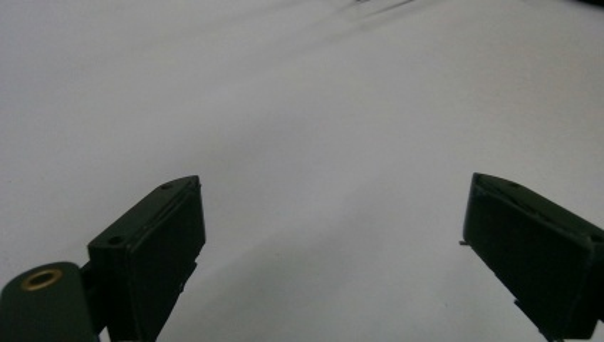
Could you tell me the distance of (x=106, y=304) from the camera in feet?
0.202

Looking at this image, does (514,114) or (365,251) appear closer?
(365,251)

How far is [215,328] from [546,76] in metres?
0.271

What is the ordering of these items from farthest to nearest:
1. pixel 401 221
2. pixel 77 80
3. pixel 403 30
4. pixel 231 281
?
1. pixel 403 30
2. pixel 77 80
3. pixel 401 221
4. pixel 231 281

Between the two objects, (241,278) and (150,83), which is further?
(150,83)

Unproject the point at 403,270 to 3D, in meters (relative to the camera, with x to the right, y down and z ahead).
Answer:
(0.044, 0.043, 0.135)

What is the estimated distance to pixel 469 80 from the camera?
217 mm

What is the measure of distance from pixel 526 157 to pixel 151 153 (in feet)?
0.689

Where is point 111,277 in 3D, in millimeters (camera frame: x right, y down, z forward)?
(-37, 21, 60)

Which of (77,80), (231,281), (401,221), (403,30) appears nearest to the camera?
(231,281)

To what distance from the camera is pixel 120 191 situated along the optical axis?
0.149 m

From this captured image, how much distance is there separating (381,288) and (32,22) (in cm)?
29.7

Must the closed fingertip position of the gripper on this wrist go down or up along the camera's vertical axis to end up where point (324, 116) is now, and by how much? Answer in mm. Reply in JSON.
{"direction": "up", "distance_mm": 41}

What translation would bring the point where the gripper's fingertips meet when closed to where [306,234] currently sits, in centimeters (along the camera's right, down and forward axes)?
(-0.7, 2.2, 2.9)

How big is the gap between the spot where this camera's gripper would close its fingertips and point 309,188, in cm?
4.4

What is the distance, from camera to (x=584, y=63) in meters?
0.237

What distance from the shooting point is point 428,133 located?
18.5cm

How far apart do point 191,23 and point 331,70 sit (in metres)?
0.118

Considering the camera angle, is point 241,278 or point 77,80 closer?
point 241,278

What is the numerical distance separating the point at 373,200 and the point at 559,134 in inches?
5.26

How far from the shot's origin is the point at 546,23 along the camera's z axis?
27.1 centimetres

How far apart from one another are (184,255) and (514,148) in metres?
0.189

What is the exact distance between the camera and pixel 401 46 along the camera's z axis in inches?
9.32

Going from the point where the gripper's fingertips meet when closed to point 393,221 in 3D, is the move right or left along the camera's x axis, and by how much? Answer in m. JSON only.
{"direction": "right", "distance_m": 0.034}

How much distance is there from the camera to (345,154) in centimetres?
17.1

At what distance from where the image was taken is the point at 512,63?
0.762 feet

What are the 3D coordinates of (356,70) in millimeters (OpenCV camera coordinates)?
(38, -71, 216)
